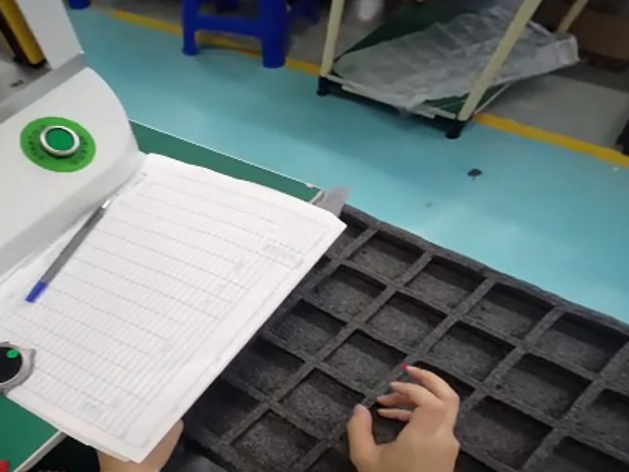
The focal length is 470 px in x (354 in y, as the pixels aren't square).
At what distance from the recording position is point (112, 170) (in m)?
0.409

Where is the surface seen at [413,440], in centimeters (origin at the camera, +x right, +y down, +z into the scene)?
(7.0, 19.0, 32.8)

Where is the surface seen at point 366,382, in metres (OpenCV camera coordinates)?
(0.049, 0.181, 0.443)

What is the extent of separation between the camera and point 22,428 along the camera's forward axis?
0.877ft

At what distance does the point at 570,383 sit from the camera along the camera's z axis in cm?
48.2

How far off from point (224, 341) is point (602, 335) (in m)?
0.372

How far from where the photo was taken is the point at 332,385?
0.451 meters

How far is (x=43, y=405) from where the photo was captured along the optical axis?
11.05 inches

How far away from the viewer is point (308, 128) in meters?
1.398

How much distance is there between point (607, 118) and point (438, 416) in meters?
1.382

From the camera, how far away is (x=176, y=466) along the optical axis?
2.674 ft

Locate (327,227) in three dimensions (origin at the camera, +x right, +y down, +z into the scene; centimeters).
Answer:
(0.7, -0.7, 41.0)

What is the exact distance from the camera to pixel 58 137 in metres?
0.365

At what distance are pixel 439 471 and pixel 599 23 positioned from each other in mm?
1542

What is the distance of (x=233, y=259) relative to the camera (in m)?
0.379

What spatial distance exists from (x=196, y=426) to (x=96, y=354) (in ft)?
0.489
